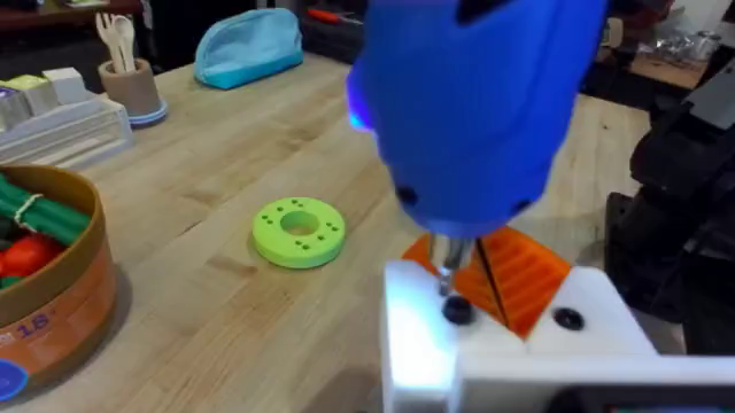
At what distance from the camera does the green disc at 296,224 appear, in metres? That's 0.420 metres.
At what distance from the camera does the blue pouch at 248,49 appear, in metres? That's 0.687 metres.
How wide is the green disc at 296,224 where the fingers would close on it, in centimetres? The green disc at 296,224: about 8.5 centimetres.
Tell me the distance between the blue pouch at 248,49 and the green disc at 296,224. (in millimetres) I'd say 404 millimetres.
